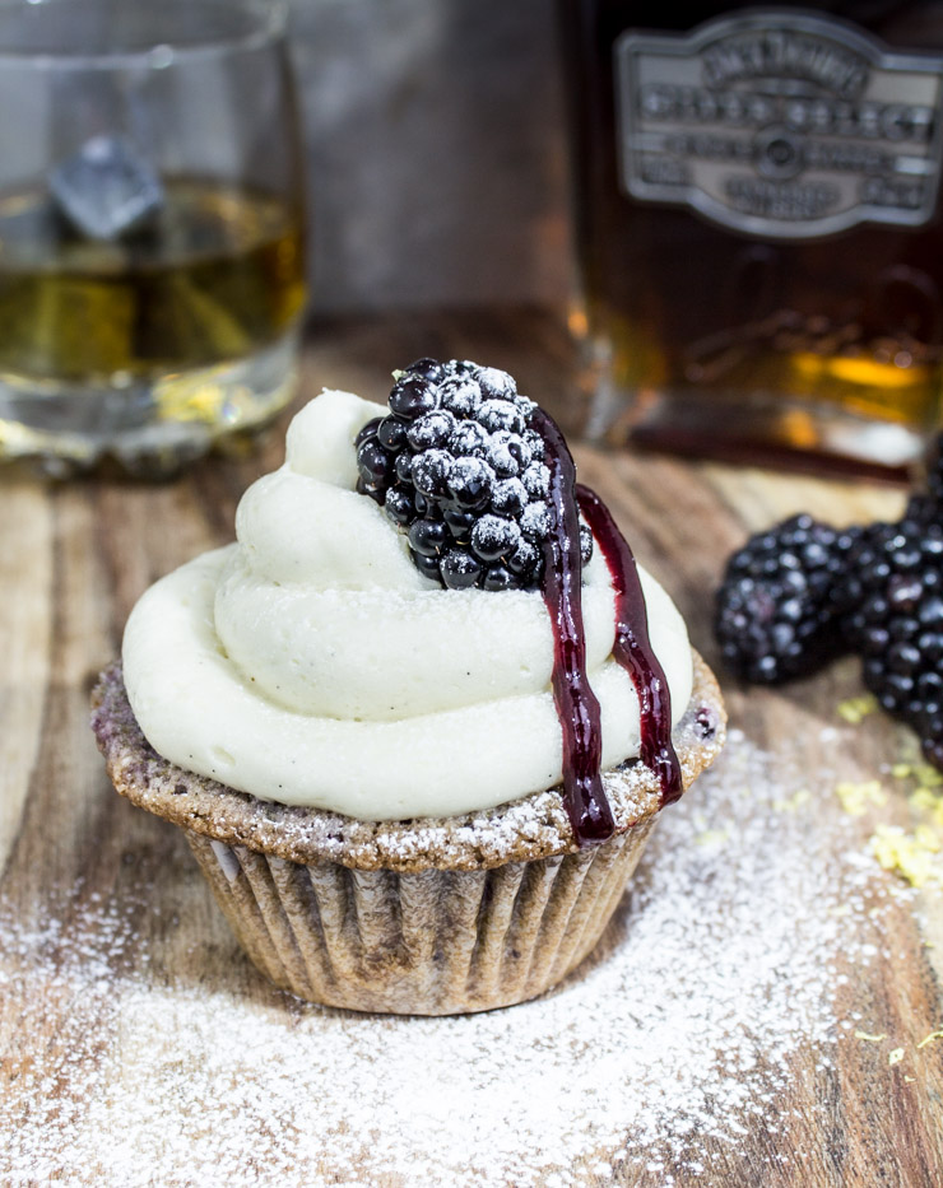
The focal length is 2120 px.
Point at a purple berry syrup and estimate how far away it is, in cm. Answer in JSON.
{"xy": [574, 650], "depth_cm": 26.2}
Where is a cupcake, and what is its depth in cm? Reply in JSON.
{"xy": [414, 706], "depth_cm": 26.2}
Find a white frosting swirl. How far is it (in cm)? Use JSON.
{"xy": [365, 655], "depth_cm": 26.0}
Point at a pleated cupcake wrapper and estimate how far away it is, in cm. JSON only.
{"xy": [418, 923], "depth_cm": 27.2}
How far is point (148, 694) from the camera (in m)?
0.269
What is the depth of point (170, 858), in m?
0.307
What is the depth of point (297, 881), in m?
0.271
